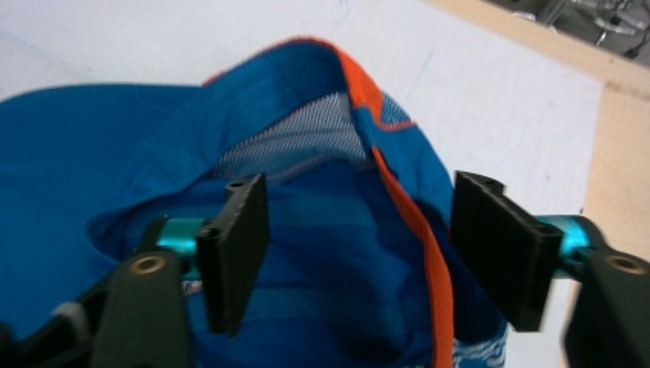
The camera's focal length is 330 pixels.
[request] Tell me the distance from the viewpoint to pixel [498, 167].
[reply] 21 centimeters
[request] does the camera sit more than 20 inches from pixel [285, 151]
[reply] no
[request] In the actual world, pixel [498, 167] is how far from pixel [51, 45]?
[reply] 29 centimeters
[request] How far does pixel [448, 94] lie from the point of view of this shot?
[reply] 23 centimeters
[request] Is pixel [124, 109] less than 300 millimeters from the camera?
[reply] yes
